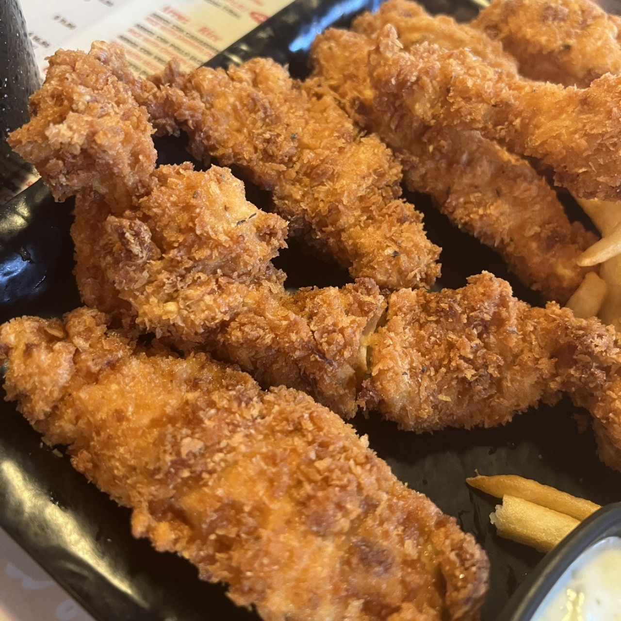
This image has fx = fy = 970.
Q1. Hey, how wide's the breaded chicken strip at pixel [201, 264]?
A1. Approx. 0.051 metres

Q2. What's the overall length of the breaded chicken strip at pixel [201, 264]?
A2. Approx. 0.130 metres

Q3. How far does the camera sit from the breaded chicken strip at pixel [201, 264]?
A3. Approx. 0.295 metres

